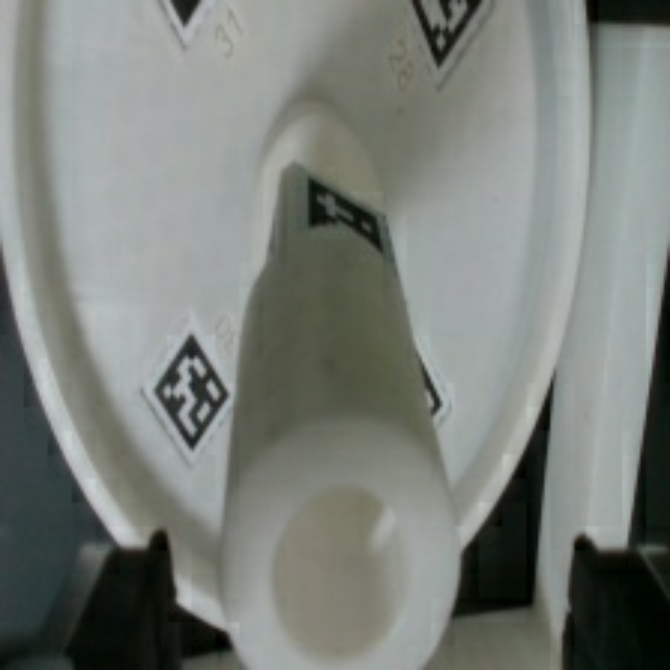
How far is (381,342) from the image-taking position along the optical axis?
0.087 m

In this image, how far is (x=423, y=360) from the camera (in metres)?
0.194

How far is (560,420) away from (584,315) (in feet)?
0.098

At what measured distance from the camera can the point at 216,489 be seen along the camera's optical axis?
192mm

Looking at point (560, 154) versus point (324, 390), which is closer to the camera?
point (324, 390)

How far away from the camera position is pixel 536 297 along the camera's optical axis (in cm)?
19.2

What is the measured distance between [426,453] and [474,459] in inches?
5.22

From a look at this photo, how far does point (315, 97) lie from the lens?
0.167 metres

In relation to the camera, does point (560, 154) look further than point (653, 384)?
No

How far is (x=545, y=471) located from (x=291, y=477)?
0.578 ft

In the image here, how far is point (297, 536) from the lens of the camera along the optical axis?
90 millimetres

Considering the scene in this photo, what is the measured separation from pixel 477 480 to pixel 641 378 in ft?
0.218

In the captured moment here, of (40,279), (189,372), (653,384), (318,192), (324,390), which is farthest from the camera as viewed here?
(653,384)

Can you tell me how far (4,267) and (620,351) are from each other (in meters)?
0.229

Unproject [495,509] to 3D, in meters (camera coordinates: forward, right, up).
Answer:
(0.217, 0.071, -0.047)

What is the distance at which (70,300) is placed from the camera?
167 mm

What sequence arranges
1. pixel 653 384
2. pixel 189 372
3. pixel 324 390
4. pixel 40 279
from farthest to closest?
1. pixel 653 384
2. pixel 189 372
3. pixel 40 279
4. pixel 324 390

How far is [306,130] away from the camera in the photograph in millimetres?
164

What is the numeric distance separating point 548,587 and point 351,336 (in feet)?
0.579

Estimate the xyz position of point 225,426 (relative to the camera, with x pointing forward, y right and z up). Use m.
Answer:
(0.187, -0.045, -0.022)

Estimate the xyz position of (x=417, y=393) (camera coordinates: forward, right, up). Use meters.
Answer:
(0.088, 0.014, -0.007)

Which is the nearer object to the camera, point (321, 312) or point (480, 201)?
point (321, 312)

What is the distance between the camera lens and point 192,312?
0.176 meters
